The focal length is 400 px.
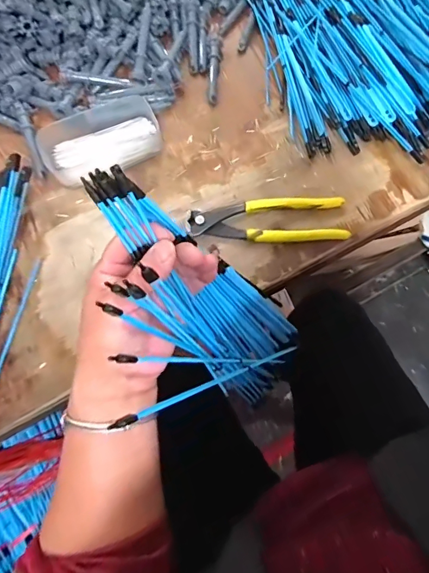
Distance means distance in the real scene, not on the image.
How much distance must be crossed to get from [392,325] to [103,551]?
1070 millimetres

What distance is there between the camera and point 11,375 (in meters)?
0.40

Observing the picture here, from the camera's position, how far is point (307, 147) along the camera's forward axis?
42.6 centimetres

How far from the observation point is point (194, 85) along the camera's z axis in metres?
0.47

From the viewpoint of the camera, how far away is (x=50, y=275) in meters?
0.42

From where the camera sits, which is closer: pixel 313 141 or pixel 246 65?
pixel 313 141

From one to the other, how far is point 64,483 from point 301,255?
26.1cm

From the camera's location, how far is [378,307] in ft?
3.90

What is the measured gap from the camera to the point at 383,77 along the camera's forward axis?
0.39 metres

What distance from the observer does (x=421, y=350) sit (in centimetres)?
114.7

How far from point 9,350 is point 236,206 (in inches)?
9.61

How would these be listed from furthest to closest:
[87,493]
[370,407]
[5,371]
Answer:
[370,407]
[5,371]
[87,493]

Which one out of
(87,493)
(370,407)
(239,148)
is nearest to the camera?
(87,493)

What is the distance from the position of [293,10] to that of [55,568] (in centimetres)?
56.3

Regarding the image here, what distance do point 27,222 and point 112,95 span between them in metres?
0.17

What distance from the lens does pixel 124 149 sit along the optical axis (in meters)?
0.45

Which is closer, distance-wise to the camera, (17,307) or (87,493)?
(87,493)

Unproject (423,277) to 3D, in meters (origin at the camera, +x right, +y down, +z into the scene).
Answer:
(0.650, -0.030, 1.174)

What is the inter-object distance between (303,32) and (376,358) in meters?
0.45

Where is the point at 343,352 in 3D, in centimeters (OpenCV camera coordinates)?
(18.9, 9.1, 58.1)

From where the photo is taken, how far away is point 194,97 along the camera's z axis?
0.46m

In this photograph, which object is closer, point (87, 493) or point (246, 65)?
point (87, 493)

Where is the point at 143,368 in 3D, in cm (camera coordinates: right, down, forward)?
(-4.7, 5.4, 30.2)
